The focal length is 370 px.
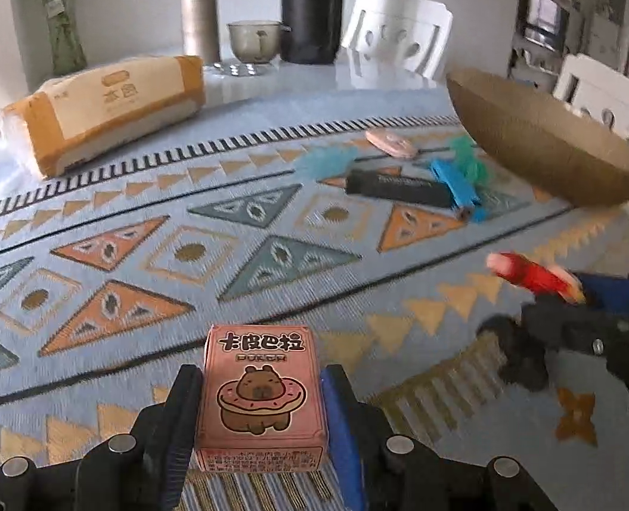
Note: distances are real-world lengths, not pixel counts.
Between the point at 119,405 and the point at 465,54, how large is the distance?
1676mm

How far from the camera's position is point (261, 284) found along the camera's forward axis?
0.19 m

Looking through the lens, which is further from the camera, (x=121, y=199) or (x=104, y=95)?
(x=104, y=95)

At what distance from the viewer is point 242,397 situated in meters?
0.11

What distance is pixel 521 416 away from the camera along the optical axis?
0.466ft

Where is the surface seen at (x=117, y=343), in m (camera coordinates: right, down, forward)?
(-0.093, 0.041, 0.152)

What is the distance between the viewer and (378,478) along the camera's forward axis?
6.9cm

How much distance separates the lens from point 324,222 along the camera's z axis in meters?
0.24

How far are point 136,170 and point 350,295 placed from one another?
209 mm

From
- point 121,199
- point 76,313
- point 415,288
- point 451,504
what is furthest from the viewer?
point 121,199

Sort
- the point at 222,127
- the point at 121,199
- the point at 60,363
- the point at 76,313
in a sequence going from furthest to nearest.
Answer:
the point at 222,127
the point at 121,199
the point at 76,313
the point at 60,363

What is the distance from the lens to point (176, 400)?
9.0 cm

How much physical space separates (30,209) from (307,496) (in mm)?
285

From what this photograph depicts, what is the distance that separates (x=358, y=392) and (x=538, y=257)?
18.0 cm

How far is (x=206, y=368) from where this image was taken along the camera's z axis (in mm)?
116

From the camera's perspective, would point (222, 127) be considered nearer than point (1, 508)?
No

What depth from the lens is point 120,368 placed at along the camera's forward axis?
143mm

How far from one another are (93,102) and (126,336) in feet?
0.76

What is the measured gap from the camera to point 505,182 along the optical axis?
31.8 cm

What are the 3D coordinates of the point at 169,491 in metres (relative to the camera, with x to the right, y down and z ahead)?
(-0.030, 0.051, 0.063)

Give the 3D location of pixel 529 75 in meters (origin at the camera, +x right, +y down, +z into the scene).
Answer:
(2.443, -1.989, 3.199)

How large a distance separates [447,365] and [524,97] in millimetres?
438

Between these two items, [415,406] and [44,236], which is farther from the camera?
[44,236]
